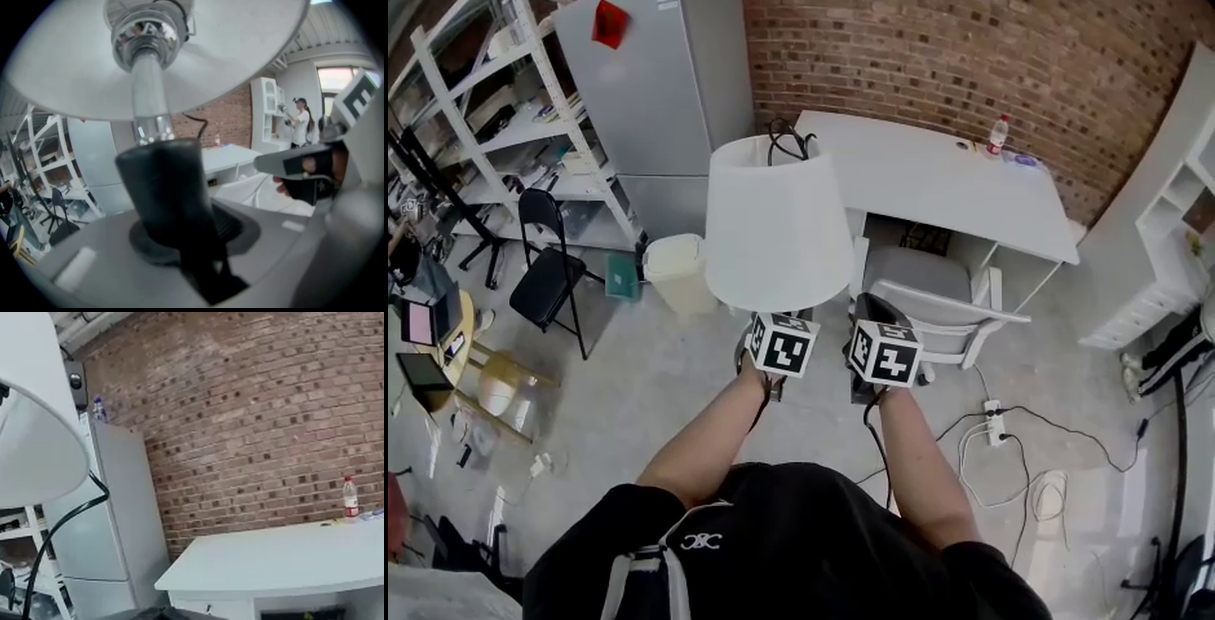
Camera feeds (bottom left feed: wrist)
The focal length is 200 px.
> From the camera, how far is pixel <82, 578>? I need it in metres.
0.910 metres
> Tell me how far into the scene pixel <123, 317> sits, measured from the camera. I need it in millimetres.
1492 millimetres
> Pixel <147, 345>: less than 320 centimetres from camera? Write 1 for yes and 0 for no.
1
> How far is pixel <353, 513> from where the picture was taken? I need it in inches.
33.7 inches
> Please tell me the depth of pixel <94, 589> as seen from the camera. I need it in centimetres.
88.9 centimetres
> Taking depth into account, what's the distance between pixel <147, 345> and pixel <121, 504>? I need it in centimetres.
118.4 centimetres
